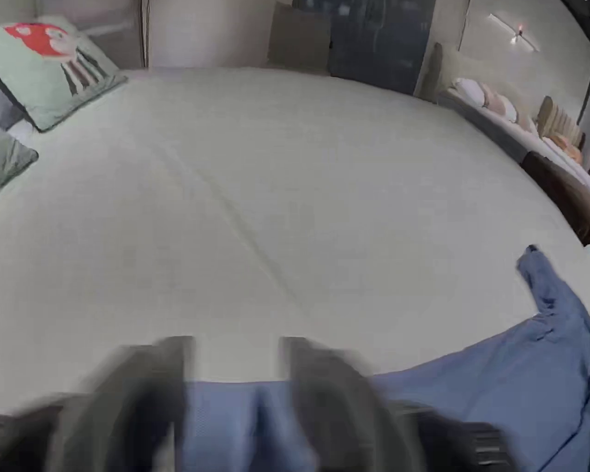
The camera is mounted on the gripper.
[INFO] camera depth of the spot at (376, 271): 10 inches
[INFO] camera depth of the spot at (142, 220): 10 inches
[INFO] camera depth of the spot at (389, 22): 77 inches
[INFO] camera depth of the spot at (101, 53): 20 inches
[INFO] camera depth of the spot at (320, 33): 52 inches
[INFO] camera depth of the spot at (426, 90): 95 inches
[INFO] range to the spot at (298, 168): 15 inches
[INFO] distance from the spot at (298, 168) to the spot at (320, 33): 59 inches
